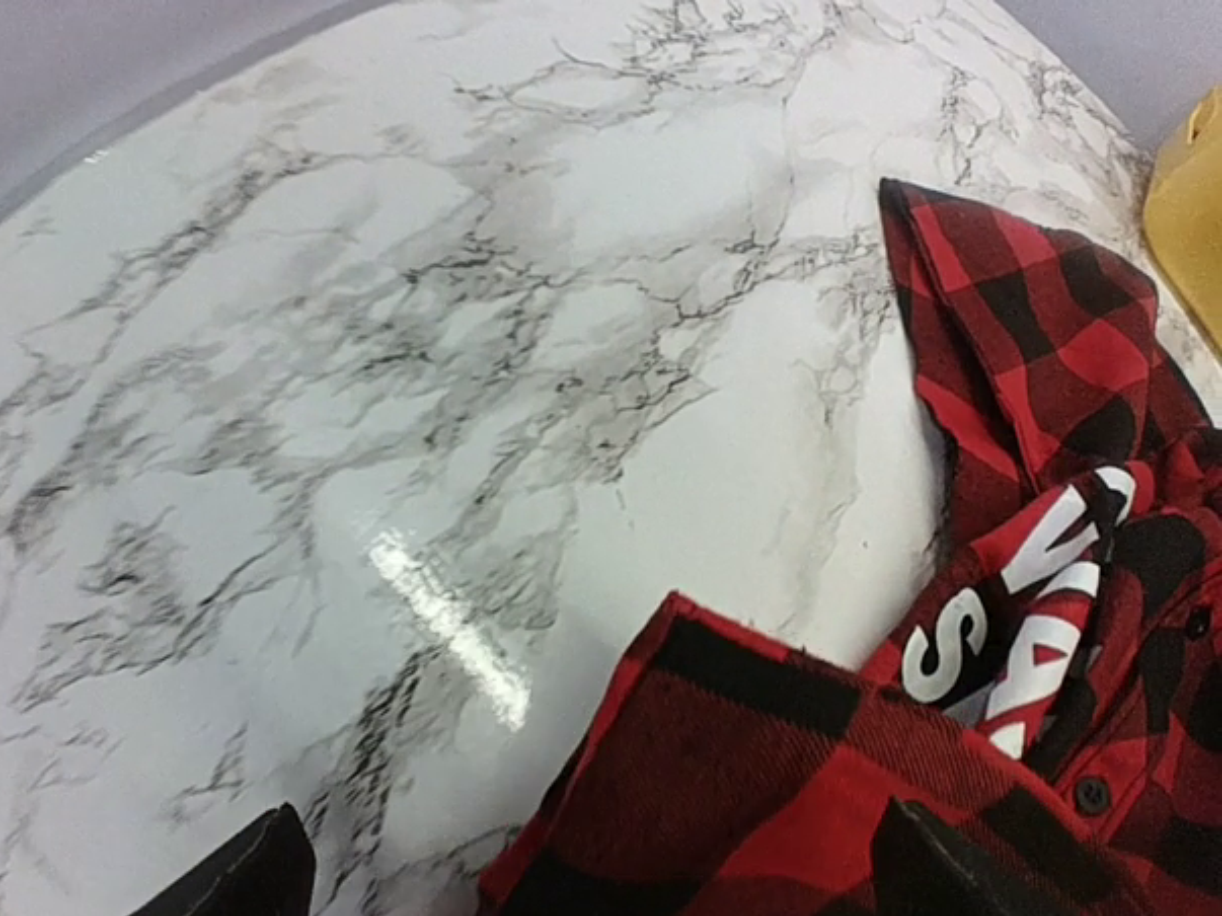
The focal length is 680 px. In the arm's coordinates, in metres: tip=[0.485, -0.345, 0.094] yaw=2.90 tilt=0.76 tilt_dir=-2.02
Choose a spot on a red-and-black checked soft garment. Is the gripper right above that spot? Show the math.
Red-and-black checked soft garment: pixel (1040, 704)
Going straight down, the gripper lands at: (536, 796)
Offset right in the picture: about 0.127 m
Offset up in the picture: about 0.015 m
Picture right, in the arm's axes = (cos(yaw), sin(yaw)) = (cos(2.90), sin(2.90)) = (-0.971, 0.239)
Picture up, in the arm's axes = (-sin(yaw), cos(yaw)) = (-0.239, -0.971)
Move = offset right * picture right + offset up * picture up = 0.127 * (-0.971, 0.239) + 0.015 * (-0.239, -0.971) = (-0.127, 0.016) m
Target = tip + move = (0.485, -0.345) + (-0.127, 0.016) = (0.358, -0.329) m
Length of the move = sqrt((-0.127)^2 + 0.016^2) = 0.128 m
Lined up (within 0.02 m)? 0.128 >= 0.02, so no
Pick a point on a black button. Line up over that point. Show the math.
Black button: pixel (1093, 791)
Going straight down, the gripper lands at: (536, 796)
Offset right in the picture: about 0.156 m
Offset up in the picture: about -0.015 m
Picture right, in the arm's axes = (cos(yaw), sin(yaw)) = (cos(2.90), sin(2.90)) = (-0.971, 0.239)
Picture up, in the arm's axes = (-sin(yaw), cos(yaw)) = (-0.239, -0.971)
Move = offset right * picture right + offset up * picture up = 0.156 * (-0.971, 0.239) + (-0.015) * (-0.239, -0.971) = (-0.148, 0.052) m
Target = tip + move = (0.485, -0.345) + (-0.148, 0.052) = (0.337, -0.293) m
Length of the move = sqrt((-0.148)^2 + 0.052^2) = 0.157 m
Lined up before the move (within 0.02 m)? 0.157 >= 0.02, so no
